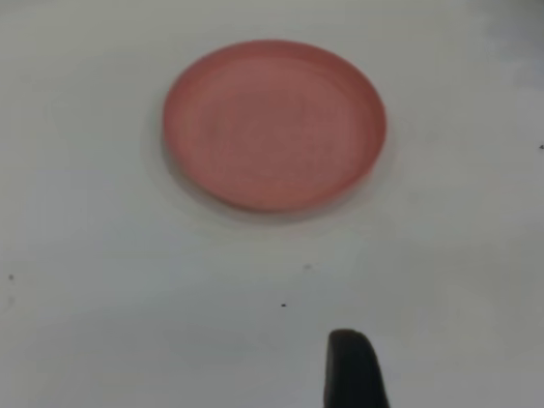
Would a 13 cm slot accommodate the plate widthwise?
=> No
